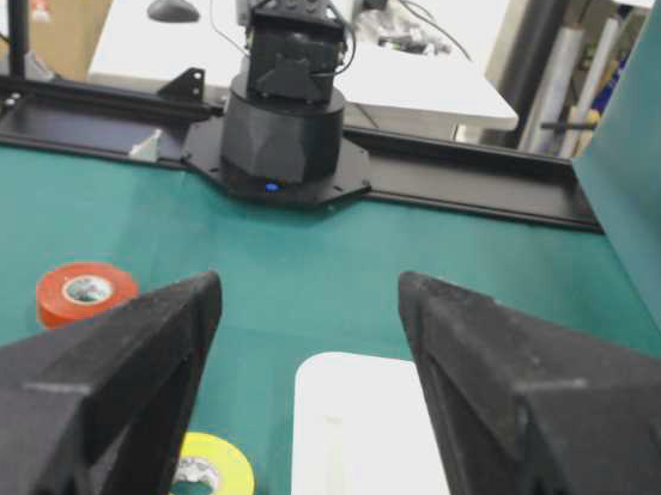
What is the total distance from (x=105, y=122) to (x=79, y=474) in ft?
2.85

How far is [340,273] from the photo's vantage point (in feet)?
2.34

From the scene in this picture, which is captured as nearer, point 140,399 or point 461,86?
point 140,399

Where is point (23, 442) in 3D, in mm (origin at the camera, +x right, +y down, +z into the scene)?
(-31, 20, 79)

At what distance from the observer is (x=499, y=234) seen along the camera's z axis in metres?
0.83

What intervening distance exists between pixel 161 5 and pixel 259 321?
2.870 feet

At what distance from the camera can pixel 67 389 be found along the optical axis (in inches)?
3.49

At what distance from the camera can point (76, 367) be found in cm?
9.5

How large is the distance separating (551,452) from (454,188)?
0.86 m

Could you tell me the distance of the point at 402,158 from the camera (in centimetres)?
97.3

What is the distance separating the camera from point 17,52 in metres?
0.93

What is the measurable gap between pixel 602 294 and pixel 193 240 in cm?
39.9

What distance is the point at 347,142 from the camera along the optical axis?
94.3 centimetres

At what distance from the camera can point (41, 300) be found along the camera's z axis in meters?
0.56

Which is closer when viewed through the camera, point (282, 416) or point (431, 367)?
point (431, 367)

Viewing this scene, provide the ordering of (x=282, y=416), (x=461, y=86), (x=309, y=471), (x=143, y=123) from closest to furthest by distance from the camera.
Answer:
(x=309, y=471) → (x=282, y=416) → (x=143, y=123) → (x=461, y=86)

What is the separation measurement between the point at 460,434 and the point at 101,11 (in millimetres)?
2285

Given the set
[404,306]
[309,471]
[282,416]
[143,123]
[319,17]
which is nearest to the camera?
[404,306]

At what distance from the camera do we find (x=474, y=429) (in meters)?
0.12

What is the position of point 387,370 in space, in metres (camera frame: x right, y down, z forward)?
(0.040, 0.087, 0.548)

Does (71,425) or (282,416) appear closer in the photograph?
(71,425)

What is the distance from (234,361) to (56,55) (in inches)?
72.44

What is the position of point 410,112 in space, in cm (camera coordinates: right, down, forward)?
(12.7, -21.4, 124.5)
